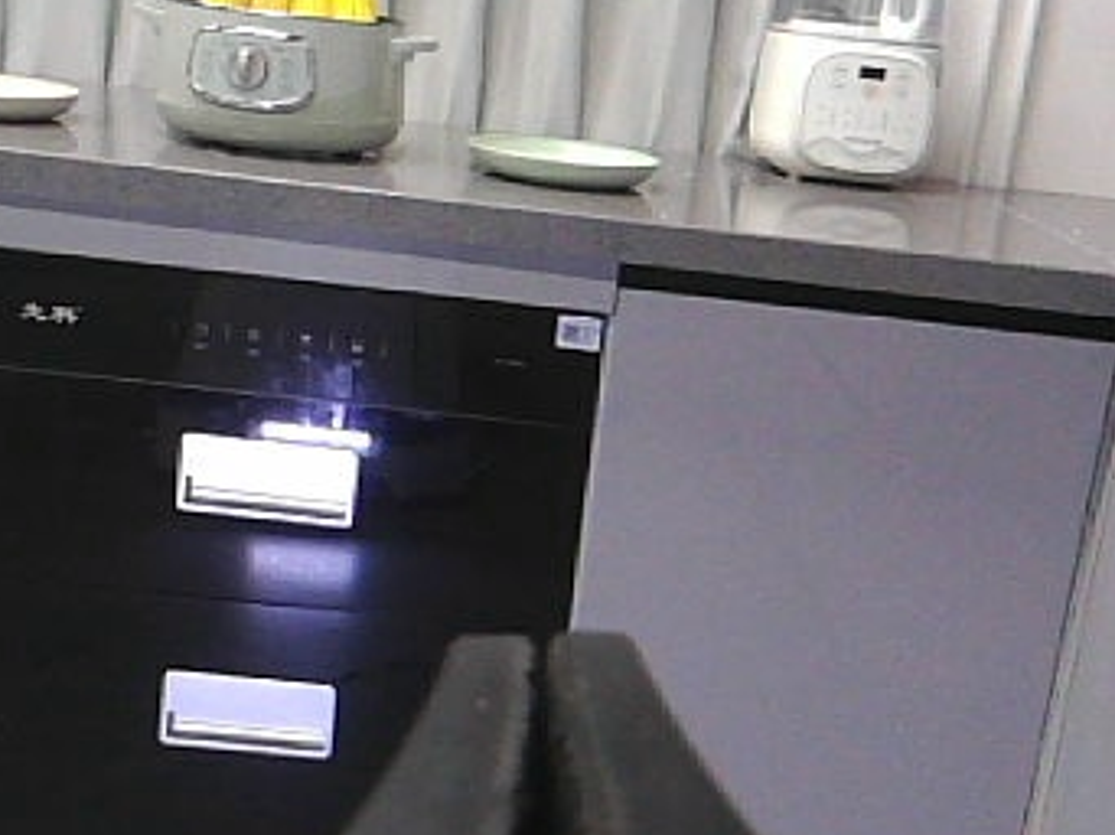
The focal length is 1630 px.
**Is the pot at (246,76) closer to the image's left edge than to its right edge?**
Yes.

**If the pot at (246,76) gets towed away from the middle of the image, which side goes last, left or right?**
Right.

